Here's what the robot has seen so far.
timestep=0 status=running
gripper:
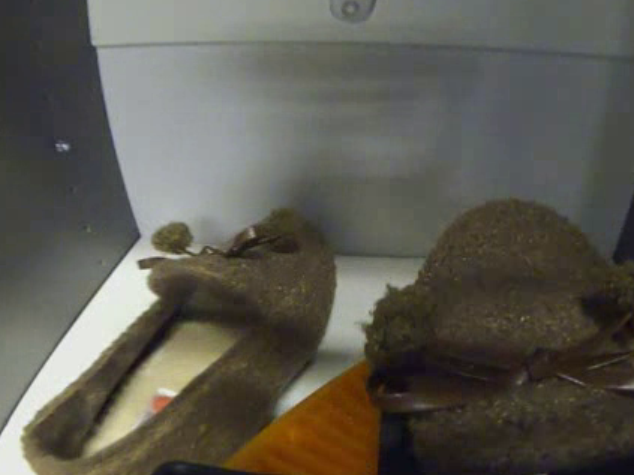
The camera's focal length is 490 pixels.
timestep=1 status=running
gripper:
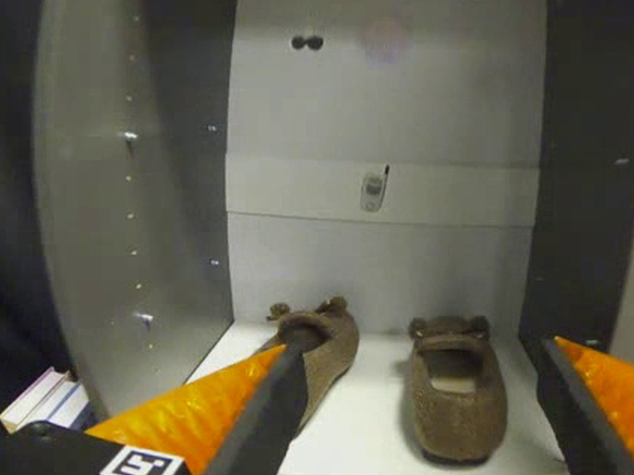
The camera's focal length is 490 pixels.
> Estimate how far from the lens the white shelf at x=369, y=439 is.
The range from the camera to the white shelf at x=369, y=439 is 14.7 in.
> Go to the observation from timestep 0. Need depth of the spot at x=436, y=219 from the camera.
The spot at x=436, y=219 is at a depth of 11.1 in.
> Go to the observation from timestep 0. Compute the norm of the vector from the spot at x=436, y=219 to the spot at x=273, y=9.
As the crow flies, the spot at x=436, y=219 to the spot at x=273, y=9 is 6.4 in.
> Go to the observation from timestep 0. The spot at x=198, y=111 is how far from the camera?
The depth of the spot at x=198, y=111 is 10.7 in.
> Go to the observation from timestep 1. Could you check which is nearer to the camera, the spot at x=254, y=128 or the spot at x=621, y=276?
Of the spot at x=621, y=276 and the spot at x=254, y=128, the one nearer the lens is the spot at x=621, y=276.
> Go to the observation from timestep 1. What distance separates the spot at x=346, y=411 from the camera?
Along the camera's viewing axis, the spot at x=346, y=411 is 16.3 in out.
